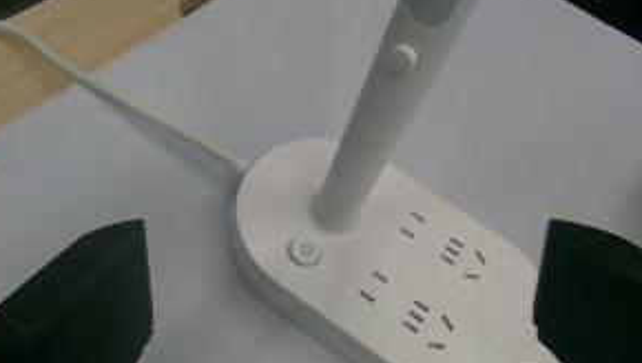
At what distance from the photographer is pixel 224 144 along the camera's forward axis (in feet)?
0.974

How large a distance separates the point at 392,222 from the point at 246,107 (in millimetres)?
129

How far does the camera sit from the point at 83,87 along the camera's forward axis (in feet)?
0.976

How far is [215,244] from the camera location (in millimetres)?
257

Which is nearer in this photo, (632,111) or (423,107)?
(423,107)

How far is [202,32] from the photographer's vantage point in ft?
1.147

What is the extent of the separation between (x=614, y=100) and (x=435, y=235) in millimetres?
255

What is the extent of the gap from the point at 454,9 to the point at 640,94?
364 mm

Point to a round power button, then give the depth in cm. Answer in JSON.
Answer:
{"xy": [306, 251], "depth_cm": 23.1}

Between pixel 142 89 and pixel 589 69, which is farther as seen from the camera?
pixel 589 69

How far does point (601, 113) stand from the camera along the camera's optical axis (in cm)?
39.4

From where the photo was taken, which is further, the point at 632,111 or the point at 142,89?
the point at 632,111

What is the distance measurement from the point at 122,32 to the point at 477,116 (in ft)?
0.882

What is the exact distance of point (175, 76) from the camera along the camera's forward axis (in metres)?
0.320

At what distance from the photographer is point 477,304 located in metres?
0.237

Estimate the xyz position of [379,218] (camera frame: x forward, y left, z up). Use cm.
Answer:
(25.4, -3.0, -2.0)

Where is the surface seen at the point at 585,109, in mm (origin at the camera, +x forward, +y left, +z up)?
(393, -209, 56)

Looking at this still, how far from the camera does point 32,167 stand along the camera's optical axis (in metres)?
0.258
